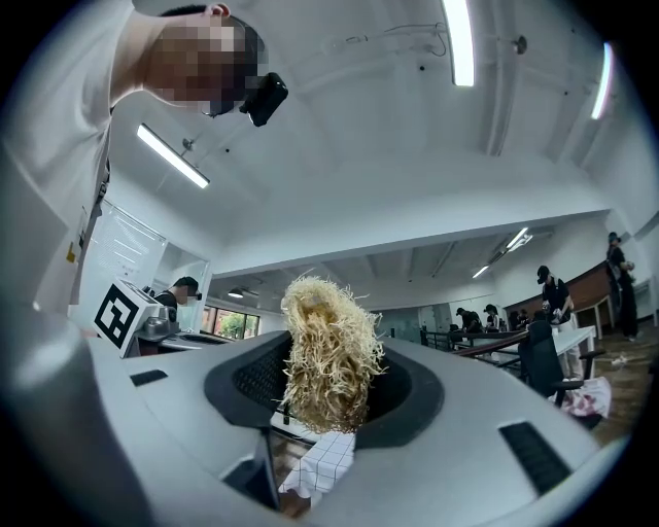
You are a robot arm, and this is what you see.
The image puts point (253, 311) at a depth of 6.87 meters.
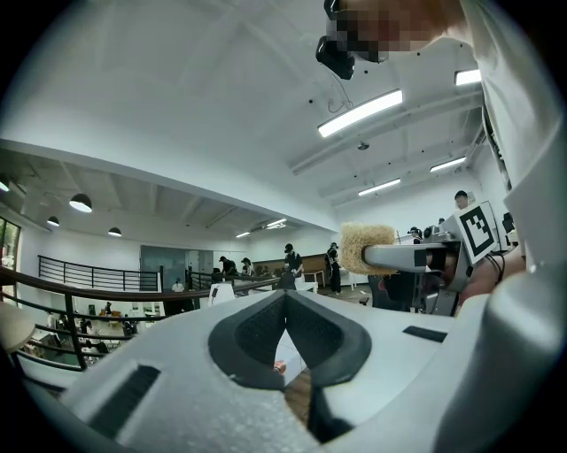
The image puts the scrubber seen at (353, 241) at a depth of 0.17 meters.
